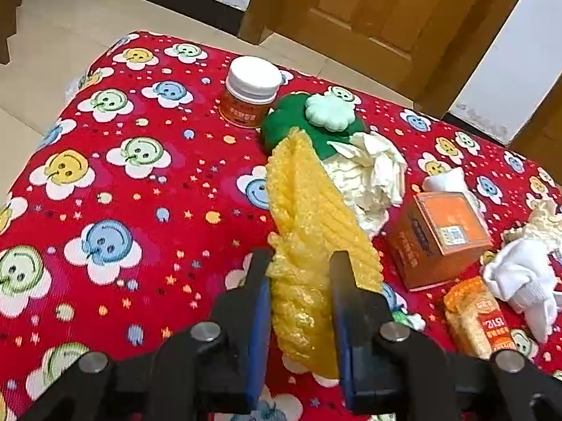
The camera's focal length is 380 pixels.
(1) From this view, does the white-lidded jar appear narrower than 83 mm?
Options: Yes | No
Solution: Yes
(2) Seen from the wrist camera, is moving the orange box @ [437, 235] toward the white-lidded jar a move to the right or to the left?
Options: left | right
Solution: left
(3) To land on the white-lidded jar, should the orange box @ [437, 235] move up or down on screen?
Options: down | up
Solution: up
